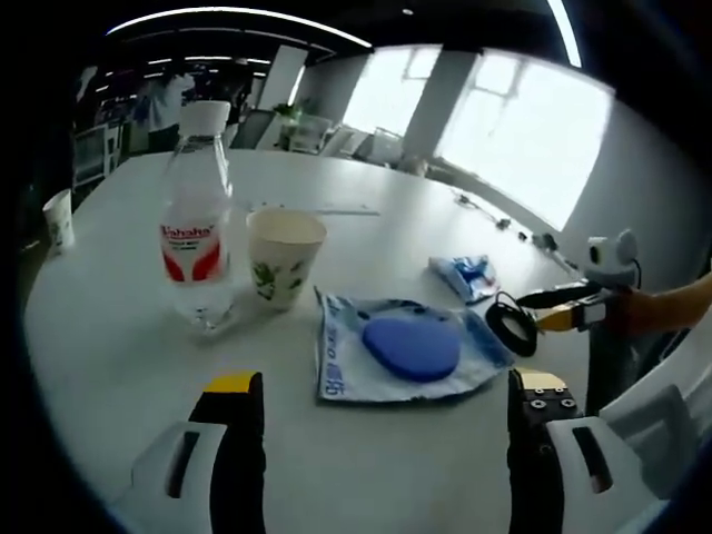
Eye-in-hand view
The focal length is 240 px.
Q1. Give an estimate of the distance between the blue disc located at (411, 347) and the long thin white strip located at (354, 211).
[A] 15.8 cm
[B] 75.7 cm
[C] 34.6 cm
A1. [C] 34.6 cm

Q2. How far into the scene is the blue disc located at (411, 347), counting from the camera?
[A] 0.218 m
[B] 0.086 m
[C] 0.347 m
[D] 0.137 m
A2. [A] 0.218 m

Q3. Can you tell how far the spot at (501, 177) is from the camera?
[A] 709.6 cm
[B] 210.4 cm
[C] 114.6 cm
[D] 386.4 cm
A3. [B] 210.4 cm

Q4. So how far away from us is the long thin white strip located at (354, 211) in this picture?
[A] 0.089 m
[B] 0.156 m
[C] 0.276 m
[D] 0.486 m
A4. [D] 0.486 m

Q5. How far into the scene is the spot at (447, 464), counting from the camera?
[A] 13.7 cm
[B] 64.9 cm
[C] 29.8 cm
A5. [A] 13.7 cm

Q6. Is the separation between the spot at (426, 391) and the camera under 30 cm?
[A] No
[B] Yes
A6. [B] Yes

